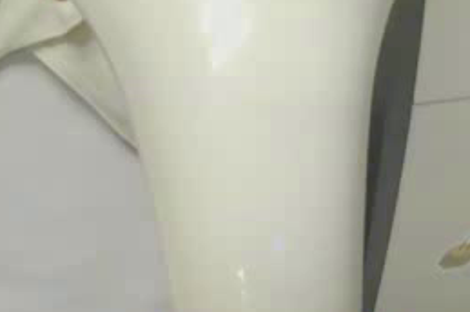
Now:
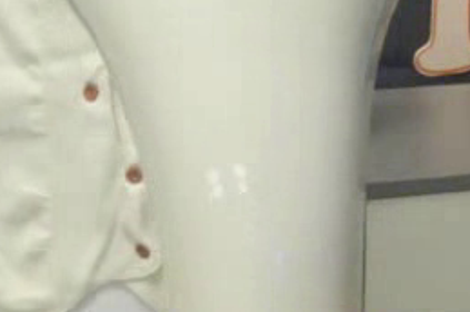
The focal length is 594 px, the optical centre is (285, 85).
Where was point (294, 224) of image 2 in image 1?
moved
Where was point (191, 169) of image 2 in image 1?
moved
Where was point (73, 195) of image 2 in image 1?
out of view
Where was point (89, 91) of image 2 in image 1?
out of view
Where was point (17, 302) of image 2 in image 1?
out of view
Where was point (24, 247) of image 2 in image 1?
out of view
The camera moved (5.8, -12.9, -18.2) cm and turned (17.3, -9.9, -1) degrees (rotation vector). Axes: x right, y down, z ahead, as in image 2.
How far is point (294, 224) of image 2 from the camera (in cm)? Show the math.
Same point in image 1: it moved, so can't triangulate
Depth ≈ 10.4 cm
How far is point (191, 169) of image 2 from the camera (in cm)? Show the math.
Same point in image 1: it moved, so can't triangulate
Depth ≈ 10.7 cm
